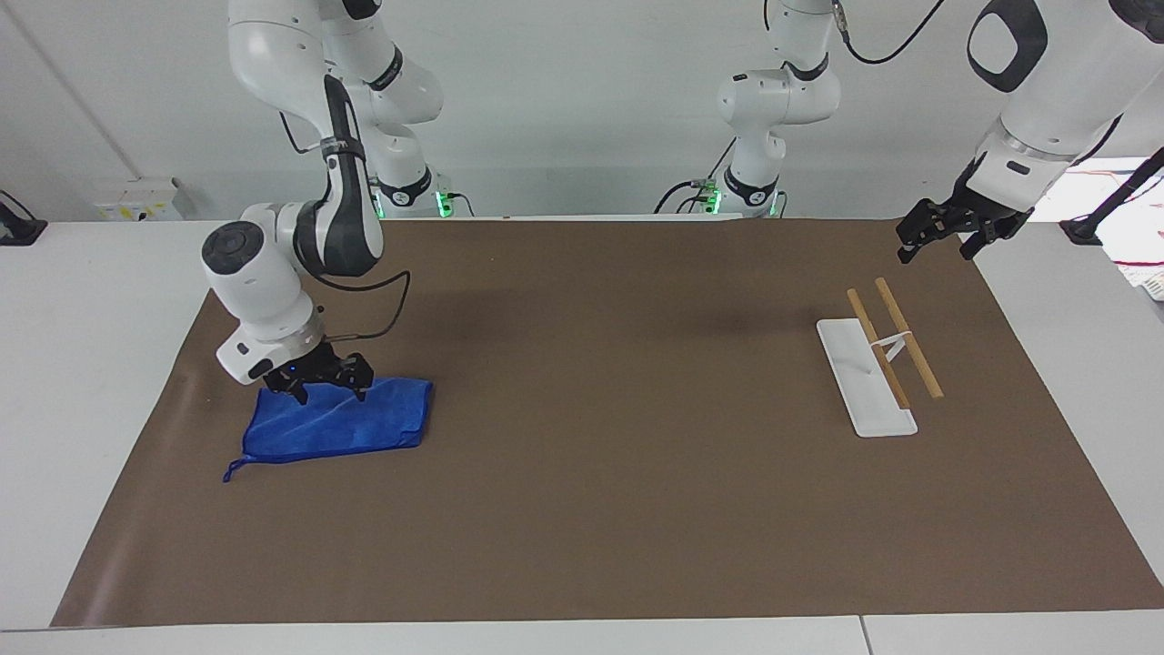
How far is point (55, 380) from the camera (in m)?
0.987
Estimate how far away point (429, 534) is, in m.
0.844
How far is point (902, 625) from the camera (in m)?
0.787
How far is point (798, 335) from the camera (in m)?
1.071
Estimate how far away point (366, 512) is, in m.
0.863
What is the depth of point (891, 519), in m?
0.873
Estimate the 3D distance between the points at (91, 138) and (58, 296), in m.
0.917
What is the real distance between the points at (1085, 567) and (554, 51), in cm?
158.4
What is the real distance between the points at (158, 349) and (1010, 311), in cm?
164.7
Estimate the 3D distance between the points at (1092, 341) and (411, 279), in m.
1.353
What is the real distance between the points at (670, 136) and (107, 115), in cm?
170.3
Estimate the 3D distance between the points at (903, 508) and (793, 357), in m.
0.303
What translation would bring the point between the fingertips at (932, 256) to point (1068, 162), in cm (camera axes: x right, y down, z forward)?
1.6, -7.2, -19.8
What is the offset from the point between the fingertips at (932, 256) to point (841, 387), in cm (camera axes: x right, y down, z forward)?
-1.8, 20.6, 23.1
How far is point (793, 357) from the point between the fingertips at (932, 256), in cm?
32.4
